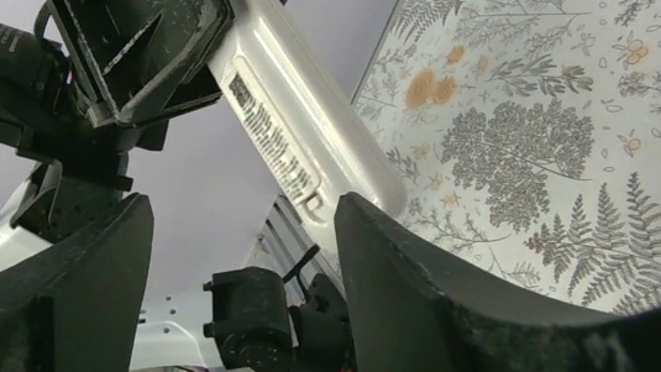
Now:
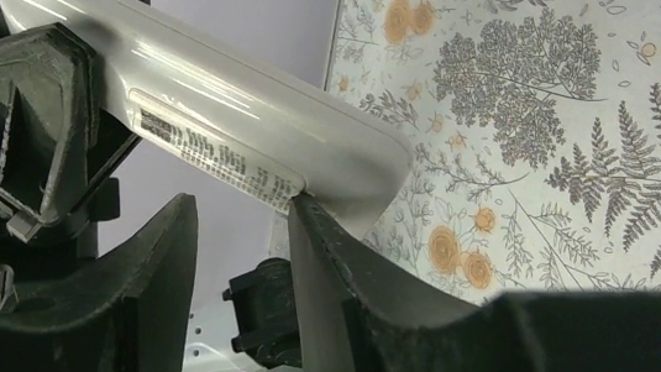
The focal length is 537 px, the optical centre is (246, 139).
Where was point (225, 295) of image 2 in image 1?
[205, 286]
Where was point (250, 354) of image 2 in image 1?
[217, 342]
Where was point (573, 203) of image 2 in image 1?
[545, 264]
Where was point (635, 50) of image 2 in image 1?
[623, 143]
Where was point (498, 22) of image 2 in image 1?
[511, 104]
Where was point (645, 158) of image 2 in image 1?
[614, 233]
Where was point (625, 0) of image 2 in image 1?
[623, 102]
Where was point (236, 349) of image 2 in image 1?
[207, 333]
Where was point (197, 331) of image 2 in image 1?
[171, 312]
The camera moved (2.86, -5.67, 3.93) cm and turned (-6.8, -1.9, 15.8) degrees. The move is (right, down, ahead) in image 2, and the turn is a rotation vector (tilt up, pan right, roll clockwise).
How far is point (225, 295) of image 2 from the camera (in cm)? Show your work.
In image 1: (205, 286)
Lens distortion: small
With the camera's turn undone = (205, 286) rotated by (6.8, 1.9, -15.8) degrees = (255, 223)
Parallax in y = 223 − 295 = -72 px
Pixels from centre = 223 − 139 = 84 px
Depth = (focal length × move down − pixels from centre × move ahead) ÷ parallax = (537 × (-5.67) − 84 × 3.93) ÷ (-72) = (-3044.79 − 330.12) ÷ (-72) = -3374.91 ÷ (-72) = 46.9 cm
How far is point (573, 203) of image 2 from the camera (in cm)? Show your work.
In image 1: (545, 264)
Lens distortion: small
With the camera's turn undone = (545, 264) rotated by (6.8, 1.9, -15.8) degrees = (579, 112)
Parallax in y = 112 − 203 = -91 px
Pixels from centre = 112 − 139 = -27 px
Depth = (focal length × move down − pixels from centre × move ahead) ÷ parallax = (537 × (-5.67) − (-27) × 3.93) ÷ (-91) = (-3044.79 − (-106.11)) ÷ (-91) = -2938.68 ÷ (-91) = 32.3 cm
